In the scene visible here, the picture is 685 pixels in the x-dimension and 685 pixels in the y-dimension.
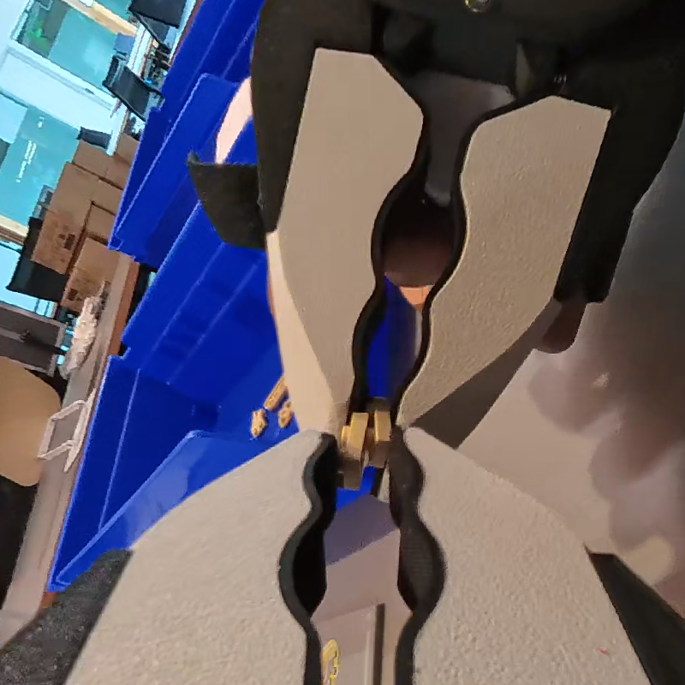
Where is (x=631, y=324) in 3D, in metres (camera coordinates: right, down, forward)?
(0.101, -0.003, 0.245)

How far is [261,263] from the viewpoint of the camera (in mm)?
492

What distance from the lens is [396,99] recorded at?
0.160 meters

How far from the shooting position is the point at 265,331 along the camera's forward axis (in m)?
0.548

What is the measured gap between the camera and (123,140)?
311.0 cm

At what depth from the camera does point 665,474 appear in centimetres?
20.3

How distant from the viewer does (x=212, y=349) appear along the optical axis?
0.572m

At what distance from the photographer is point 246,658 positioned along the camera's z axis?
72mm

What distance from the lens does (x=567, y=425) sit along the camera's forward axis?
0.249m

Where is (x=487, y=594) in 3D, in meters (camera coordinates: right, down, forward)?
(0.018, 0.032, 0.082)

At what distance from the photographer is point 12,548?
2328 mm
